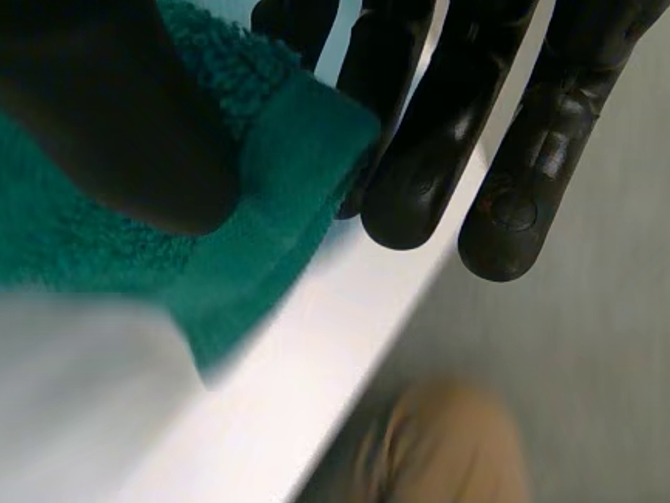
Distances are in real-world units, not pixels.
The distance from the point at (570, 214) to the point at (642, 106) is 13.7 centimetres.
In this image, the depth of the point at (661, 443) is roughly 77.8 centimetres.
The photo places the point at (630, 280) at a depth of 70.4 centimetres.
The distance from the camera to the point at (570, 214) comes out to 69.9 centimetres.
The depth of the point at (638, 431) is 78.4 centimetres.
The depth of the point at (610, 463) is 82.3 centimetres.
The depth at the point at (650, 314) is 71.1 centimetres.
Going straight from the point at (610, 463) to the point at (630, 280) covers 28.0 centimetres.
